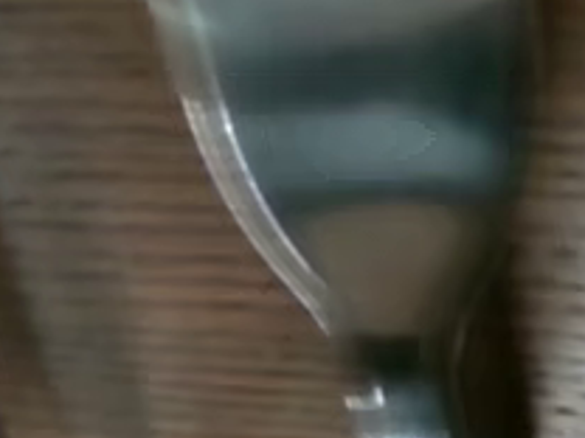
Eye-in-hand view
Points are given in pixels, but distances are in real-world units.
**What's the straight distance from the spot at (29, 405) over to the spot at (510, 327)?**
Around 2.1 inches.

**What's the straight distance from the spot at (223, 169) over to the spot at (136, 338)?**
Around 1.1 inches.

**What's the straight distance from the spot at (454, 217) over to the spot at (195, 251)?**
Around 1.0 inches.

